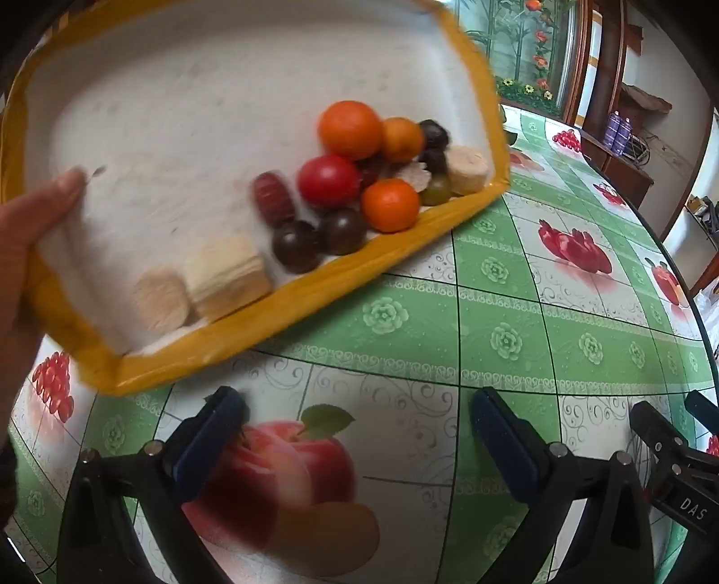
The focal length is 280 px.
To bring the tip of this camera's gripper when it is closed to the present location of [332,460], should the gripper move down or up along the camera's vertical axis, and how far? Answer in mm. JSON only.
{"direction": "down", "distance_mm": 24}

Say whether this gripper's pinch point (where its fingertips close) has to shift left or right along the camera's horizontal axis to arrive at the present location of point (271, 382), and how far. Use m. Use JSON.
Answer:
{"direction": "left", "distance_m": 0.037}

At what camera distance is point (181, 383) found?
112 millimetres

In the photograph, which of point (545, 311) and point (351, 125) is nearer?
point (351, 125)

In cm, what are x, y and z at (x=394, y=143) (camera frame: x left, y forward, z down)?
(-2.2, 13.3, -9.3)

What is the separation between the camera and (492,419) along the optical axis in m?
0.086

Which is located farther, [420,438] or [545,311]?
[545,311]

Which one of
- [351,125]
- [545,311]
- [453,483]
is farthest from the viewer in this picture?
[545,311]

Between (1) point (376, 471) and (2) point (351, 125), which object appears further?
(2) point (351, 125)

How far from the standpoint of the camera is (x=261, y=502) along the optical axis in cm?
8.4

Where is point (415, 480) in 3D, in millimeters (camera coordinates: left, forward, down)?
(-23, 90, 66)

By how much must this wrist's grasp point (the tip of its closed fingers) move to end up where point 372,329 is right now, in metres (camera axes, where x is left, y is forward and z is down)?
(-0.009, 0.002, -0.025)

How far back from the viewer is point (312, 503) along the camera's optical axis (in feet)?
0.279

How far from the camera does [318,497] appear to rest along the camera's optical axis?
3.41 inches

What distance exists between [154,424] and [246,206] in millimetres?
116

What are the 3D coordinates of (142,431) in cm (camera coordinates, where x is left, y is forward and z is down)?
(10.4, 9.5, 6.0)

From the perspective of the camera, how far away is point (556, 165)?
0.304 meters

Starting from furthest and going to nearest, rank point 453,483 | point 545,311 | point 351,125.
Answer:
1. point 545,311
2. point 351,125
3. point 453,483

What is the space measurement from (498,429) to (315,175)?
134mm

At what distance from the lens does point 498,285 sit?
5.92 inches

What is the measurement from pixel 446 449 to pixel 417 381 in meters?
0.033

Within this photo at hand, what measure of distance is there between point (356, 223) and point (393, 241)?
23 millimetres

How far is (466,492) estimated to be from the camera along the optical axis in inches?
3.38

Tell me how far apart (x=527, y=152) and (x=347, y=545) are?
0.490 m

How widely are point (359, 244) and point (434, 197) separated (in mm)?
69

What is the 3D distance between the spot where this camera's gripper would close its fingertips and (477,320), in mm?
71

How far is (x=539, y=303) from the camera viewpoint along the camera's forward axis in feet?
0.468
